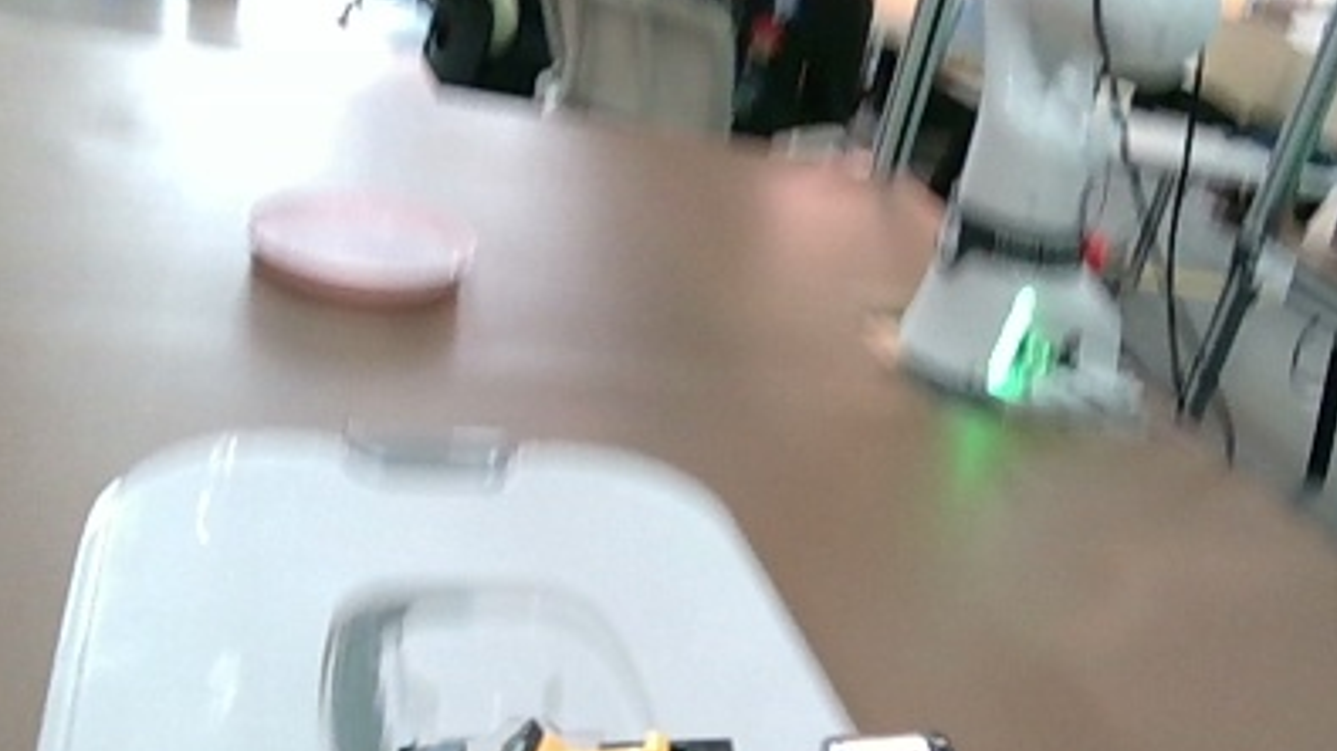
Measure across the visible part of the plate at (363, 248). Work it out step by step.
True size ~ 18.1 cm
Edge pixels: (252, 248), (472, 248)
Size in the image = 472 - 252 = 220 px
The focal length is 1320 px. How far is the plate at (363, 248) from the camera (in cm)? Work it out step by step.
Depth = focal length * true size / size in the image = 1320 * 18.1 / 220 = 108.6 cm
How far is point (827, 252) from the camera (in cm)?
145.5
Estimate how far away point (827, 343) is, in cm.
119.9
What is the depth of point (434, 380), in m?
0.941
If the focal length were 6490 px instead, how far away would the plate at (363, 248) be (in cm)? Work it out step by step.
Depth = focal length * true size / size in the image = 6490 * 18.1 / 220 = 534.0 cm
